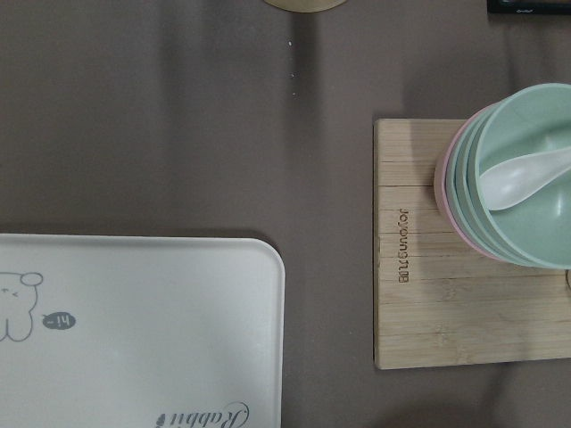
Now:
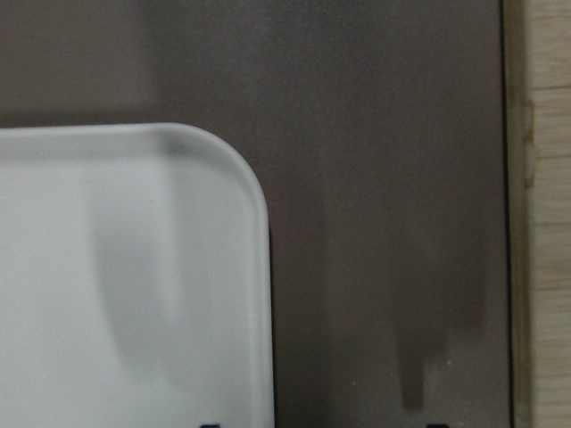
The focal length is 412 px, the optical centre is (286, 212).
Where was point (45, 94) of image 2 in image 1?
[195, 219]
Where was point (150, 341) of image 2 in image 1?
[231, 322]
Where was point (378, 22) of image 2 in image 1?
[328, 201]
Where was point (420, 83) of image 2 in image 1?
[343, 224]
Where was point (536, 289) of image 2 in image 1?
[380, 304]
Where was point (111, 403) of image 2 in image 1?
[212, 348]
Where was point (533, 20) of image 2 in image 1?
[381, 209]
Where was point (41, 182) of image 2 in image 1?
[191, 255]
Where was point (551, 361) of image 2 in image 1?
[386, 331]
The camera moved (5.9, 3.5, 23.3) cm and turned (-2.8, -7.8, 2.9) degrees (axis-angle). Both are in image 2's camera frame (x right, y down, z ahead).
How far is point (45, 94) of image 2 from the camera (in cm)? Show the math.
Same point in image 1: (195, 219)
Lens distortion: small
Corrected for the turn = (195, 219) rotated by (2.8, 7.8, -2.9) degrees = (252, 202)
Disparity in x = 252 - 45 = 207 px
Pixels from centre = 252 - 286 = -34 px
Depth = (focal length * move right - pixels from centre * move ahead) / disparity = (412 * 5.9 - (-34) * 23.3) / 207 = (2430.8 - (-792.2)) / 207 = 3223 / 207 = 15.6 cm
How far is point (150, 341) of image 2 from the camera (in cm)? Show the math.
Same point in image 1: (231, 322)
Lens distortion: small
Corrected for the turn = (231, 322) rotated by (2.8, 7.8, -2.9) degrees = (293, 301)
Disparity in x = 293 - 150 = 143 px
Pixels from centre = 293 - 286 = 7 px
Depth = (focal length * move right - pixels from centre * move ahead) / disparity = (412 * 5.9 - 7 * 23.3) / 143 = (2430.8 - 163.1) / 143 = 2267.7 / 143 = 15.9 cm
